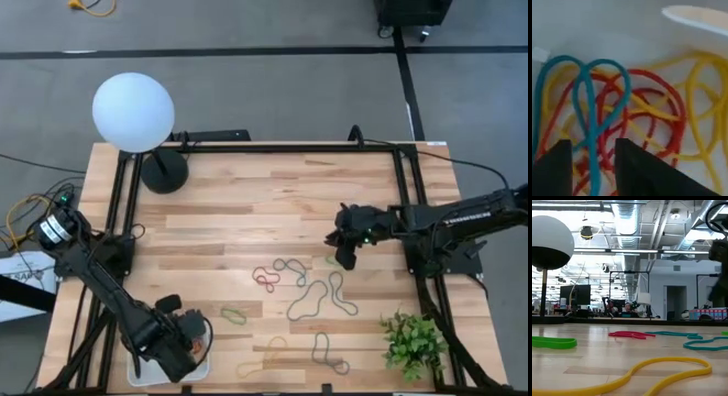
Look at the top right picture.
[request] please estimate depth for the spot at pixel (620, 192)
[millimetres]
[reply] The spot at pixel (620, 192) sits about 96 mm away.
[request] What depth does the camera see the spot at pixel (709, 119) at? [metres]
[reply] Around 0.160 m.
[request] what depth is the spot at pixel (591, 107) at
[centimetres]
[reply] About 14.4 cm from the camera.
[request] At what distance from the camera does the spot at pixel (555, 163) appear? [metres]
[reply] It's 0.082 m away.
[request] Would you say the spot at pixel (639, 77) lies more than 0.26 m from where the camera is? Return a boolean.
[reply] False
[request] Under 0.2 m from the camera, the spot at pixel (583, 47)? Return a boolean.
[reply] True
